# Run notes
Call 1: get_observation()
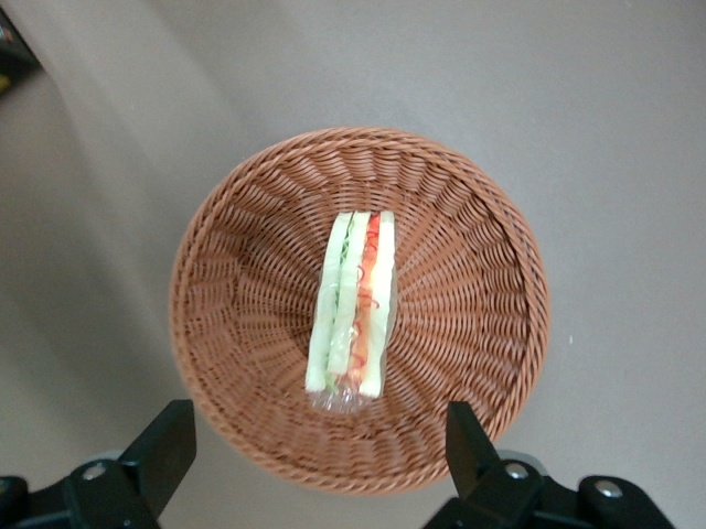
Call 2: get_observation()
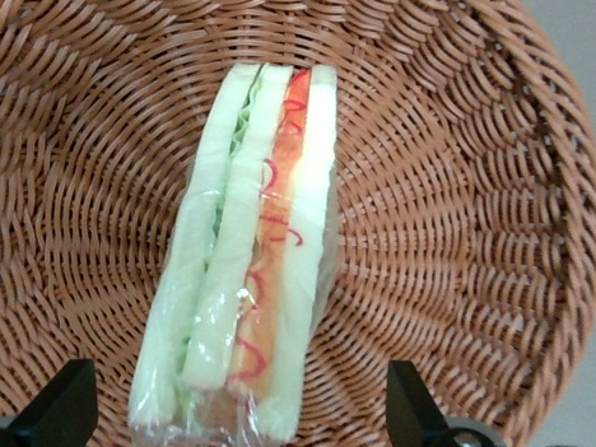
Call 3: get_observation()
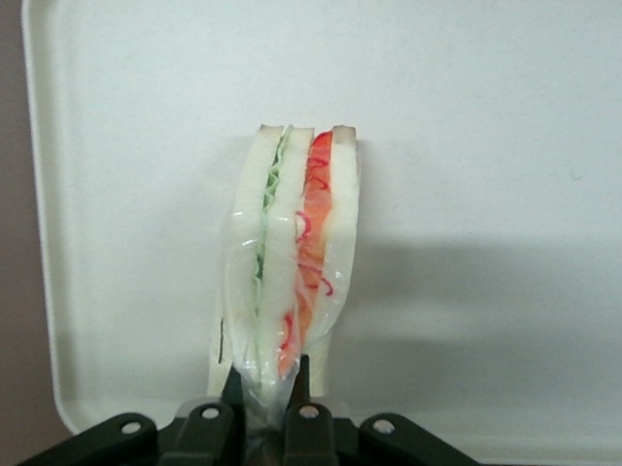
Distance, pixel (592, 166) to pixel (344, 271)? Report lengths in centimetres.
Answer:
16.0 cm
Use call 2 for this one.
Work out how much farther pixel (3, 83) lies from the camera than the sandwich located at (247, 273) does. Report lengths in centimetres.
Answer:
4.9 cm
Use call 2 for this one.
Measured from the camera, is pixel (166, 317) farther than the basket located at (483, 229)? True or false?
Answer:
false
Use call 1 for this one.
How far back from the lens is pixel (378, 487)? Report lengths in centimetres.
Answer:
34.7 cm
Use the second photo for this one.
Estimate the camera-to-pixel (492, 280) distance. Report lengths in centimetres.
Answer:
24.3 cm
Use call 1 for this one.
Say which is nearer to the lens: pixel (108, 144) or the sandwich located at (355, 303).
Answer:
the sandwich located at (355, 303)
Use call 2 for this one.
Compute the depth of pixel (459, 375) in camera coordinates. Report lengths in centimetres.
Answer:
24.8 cm
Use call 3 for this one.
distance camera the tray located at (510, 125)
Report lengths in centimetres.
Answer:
22.9 cm
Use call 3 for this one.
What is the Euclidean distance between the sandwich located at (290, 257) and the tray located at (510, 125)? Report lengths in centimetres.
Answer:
14.8 cm
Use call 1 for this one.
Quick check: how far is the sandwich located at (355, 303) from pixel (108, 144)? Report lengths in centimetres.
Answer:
26.3 cm
